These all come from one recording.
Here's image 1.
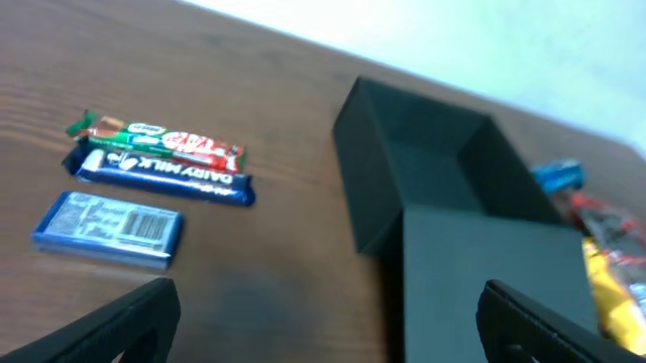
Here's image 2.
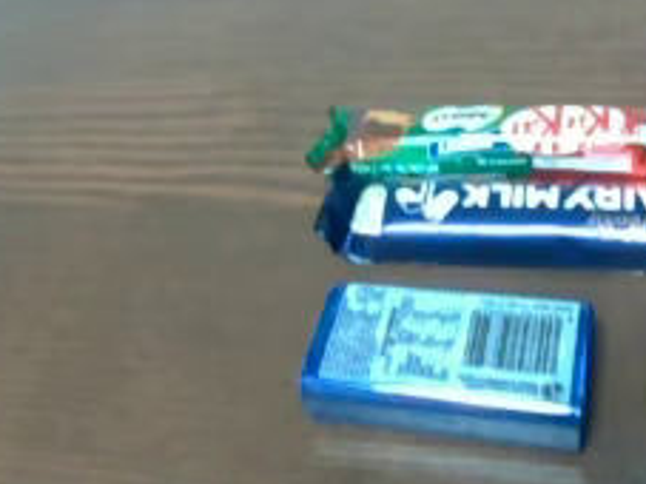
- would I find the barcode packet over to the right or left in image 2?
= right
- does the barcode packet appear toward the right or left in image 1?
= left
